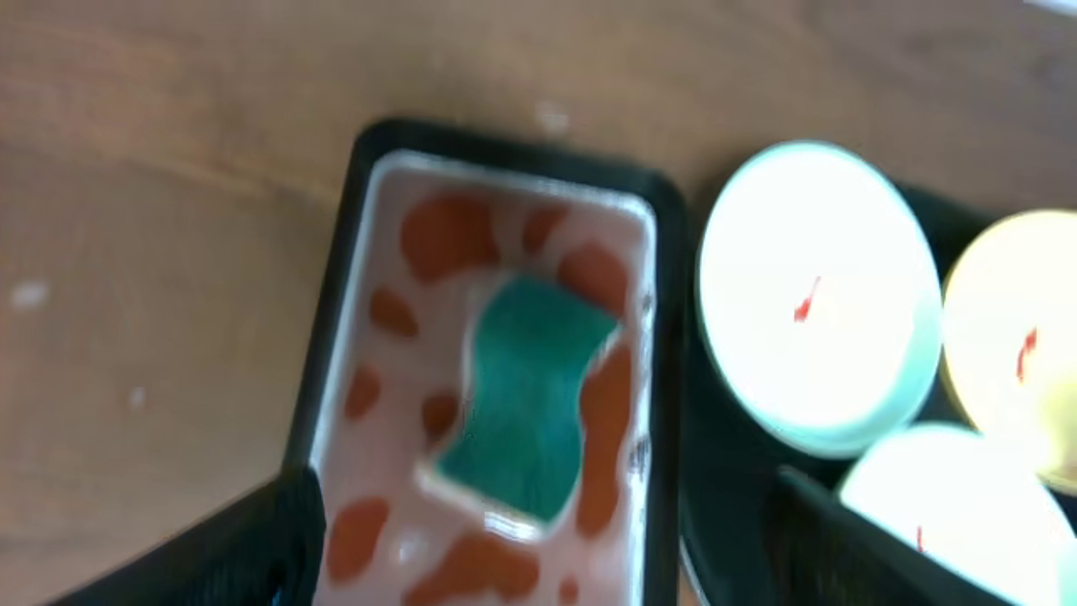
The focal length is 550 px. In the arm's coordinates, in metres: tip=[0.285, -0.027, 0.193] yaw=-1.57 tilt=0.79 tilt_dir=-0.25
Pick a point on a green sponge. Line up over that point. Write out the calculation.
Green sponge: at (514, 457)
Where the gripper would land: (452, 483)
Error right in the image ~ 0.029 m
Error up in the image ~ 0.012 m
Image right, in the arm's axes = (cos(yaw), sin(yaw)) = (cos(-1.57), sin(-1.57)) = (0.001, -1.000)
Image up, in the arm's axes = (-sin(yaw), cos(yaw)) = (1.000, 0.001)
Move = error right * image right + error up * image up = 0.029 * (0.001, -1.000) + 0.012 * (1.000, 0.001) = (0.012, -0.029) m
Target = tip + move = (0.285, -0.027) + (0.012, -0.029) = (0.297, -0.056) m
Distance to move = sqrt(0.012**2 + (-0.029)**2) = 0.031 m
Lined up to begin with (within 0.02 m)? 0.031 >= 0.02, so no
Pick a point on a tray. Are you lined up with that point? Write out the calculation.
Tray: at (734, 457)
Where the gripper would land: (452, 483)
Error right in the image ~ 0.164 m
Error up in the image ~ 0.014 m
Image right, in the arm's axes = (cos(yaw), sin(yaw)) = (cos(-1.57), sin(-1.57)) = (0.001, -1.000)
Image up, in the arm's axes = (-sin(yaw), cos(yaw)) = (1.000, 0.001)
Move = error right * image right + error up * image up = 0.164 * (0.001, -1.000) + 0.014 * (1.000, 0.001) = (0.014, -0.164) m
Target = tip + move = (0.285, -0.027) + (0.014, -0.164) = (0.299, -0.191) m
Distance to move = sqrt(0.014**2 + (-0.164)**2) = 0.165 m
Lined up (within 0.02 m)? 0.165 >= 0.02, so no
